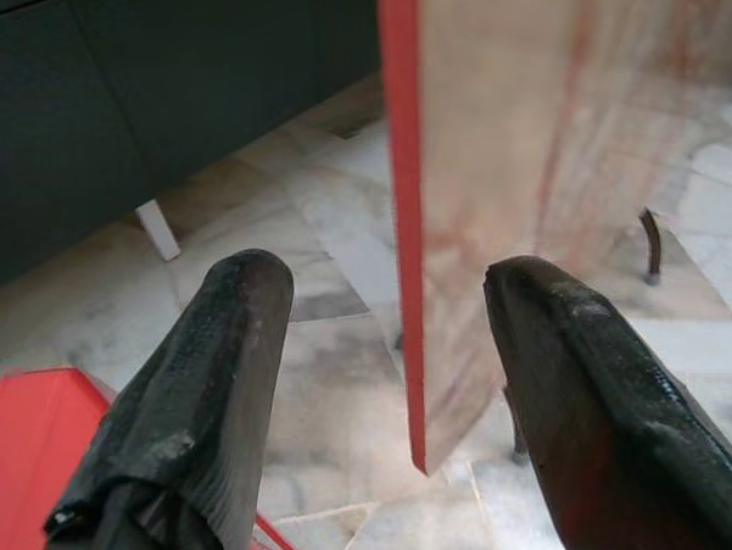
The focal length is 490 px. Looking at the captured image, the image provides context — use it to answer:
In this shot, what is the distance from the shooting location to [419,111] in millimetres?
191

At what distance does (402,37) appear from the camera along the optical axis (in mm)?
170

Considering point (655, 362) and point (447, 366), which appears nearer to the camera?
point (655, 362)

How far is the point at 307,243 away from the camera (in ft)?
3.430

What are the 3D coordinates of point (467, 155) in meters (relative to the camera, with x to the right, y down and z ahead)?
(0.048, -0.057, 0.235)

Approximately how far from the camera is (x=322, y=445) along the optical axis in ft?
2.550

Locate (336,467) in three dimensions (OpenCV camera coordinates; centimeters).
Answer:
(-4.5, 29.4, 75.5)

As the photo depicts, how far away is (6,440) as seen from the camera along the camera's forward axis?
34.0 cm

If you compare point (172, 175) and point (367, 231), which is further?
point (367, 231)

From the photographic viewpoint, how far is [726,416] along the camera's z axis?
2.552 ft

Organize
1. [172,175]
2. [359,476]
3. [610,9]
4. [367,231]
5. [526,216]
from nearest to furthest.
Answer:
[610,9] < [526,216] < [359,476] < [172,175] < [367,231]

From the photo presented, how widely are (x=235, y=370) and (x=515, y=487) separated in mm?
762

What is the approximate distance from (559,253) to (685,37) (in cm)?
21.6

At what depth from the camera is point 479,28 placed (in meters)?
0.192

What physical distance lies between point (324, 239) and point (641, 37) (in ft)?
2.515

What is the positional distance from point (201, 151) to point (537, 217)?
0.668m

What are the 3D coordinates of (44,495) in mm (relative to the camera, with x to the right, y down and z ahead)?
(-203, 139, 314)

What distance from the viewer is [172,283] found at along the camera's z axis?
99.0 cm

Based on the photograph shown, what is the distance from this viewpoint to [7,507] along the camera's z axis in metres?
0.311

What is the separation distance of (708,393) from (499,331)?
90.8 centimetres

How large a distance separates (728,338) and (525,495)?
48.5 centimetres

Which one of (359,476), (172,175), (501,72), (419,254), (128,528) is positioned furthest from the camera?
(172,175)
